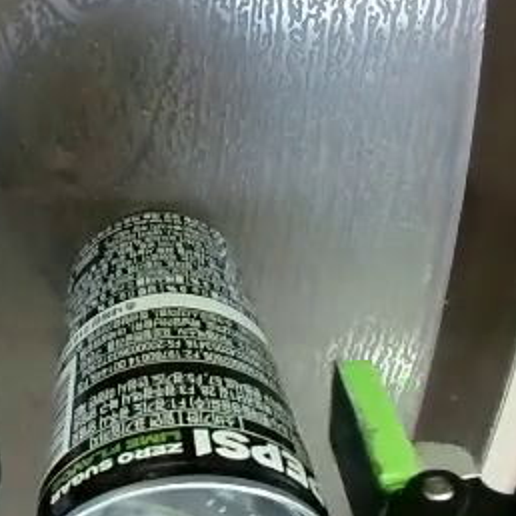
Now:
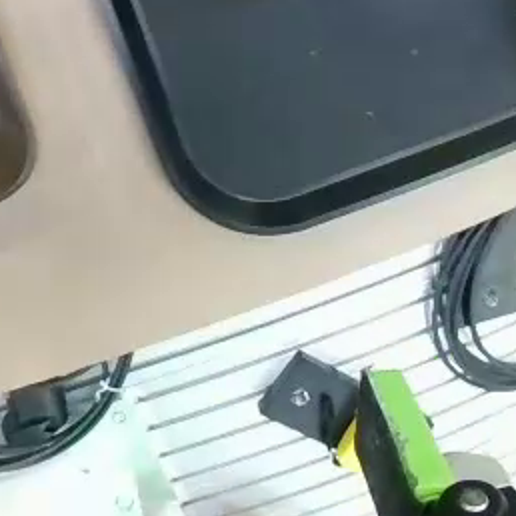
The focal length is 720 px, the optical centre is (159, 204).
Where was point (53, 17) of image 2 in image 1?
[490, 450]
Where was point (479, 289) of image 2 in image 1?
out of view
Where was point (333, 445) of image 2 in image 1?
out of view
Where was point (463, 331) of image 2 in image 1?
out of view
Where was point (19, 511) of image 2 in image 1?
out of view
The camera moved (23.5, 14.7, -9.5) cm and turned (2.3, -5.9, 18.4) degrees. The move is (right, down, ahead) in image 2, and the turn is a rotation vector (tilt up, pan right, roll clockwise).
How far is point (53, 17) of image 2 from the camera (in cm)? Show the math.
Same point in image 1: (490, 450)
Lens distortion: too large to triangulate
Depth by eye ≈ 33.5 cm
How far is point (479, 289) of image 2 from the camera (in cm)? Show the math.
Same point in image 1: out of view, so can't triangulate
Depth by eye ≈ 54.7 cm
